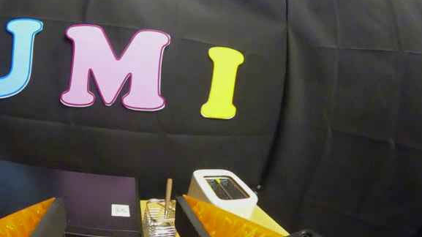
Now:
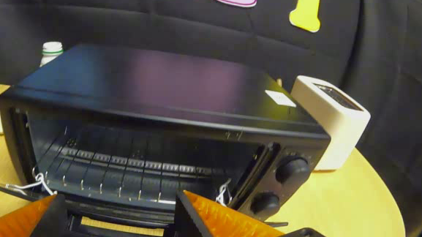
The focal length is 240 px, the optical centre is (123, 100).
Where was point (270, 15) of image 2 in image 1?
[181, 112]
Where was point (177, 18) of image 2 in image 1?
[93, 127]
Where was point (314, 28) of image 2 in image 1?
[230, 114]
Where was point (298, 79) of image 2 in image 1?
[194, 173]
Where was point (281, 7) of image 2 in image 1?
[192, 102]
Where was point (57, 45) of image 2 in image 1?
out of view
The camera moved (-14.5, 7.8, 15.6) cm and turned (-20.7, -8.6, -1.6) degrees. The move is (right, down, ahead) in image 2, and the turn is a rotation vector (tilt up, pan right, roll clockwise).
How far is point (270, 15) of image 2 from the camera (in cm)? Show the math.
Same point in image 1: (181, 112)
Lens distortion: too large to triangulate
Depth by eye ≈ 63.6 cm
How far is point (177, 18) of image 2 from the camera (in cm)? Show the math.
Same point in image 1: (93, 127)
Lens distortion: too large to triangulate
Depth by eye ≈ 66.7 cm
